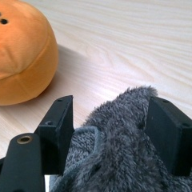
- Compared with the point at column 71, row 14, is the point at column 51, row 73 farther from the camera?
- no
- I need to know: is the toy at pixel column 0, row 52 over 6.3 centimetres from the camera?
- yes
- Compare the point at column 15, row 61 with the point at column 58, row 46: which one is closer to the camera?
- The point at column 15, row 61 is nearer.
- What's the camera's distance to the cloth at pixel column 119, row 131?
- Depth: 13.4 centimetres.
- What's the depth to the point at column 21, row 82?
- The depth is 16.6 centimetres.
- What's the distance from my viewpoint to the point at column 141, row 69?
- I'd say 20.6 centimetres.
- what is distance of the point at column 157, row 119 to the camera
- It's about 9.3 centimetres away.
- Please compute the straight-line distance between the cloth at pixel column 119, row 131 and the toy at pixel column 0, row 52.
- Somewhere around 12.1 centimetres.
